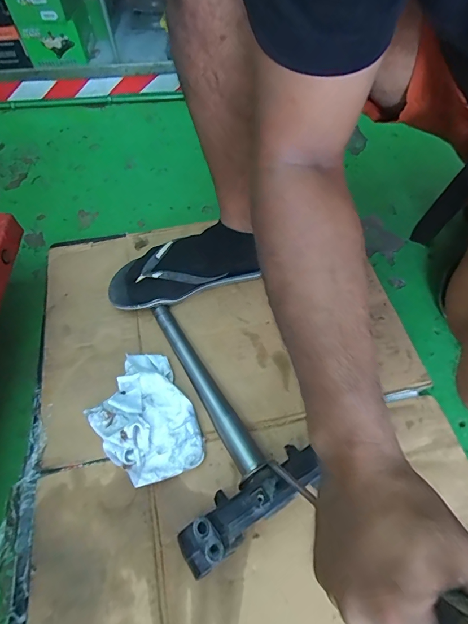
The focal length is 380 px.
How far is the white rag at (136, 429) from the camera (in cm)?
48.1
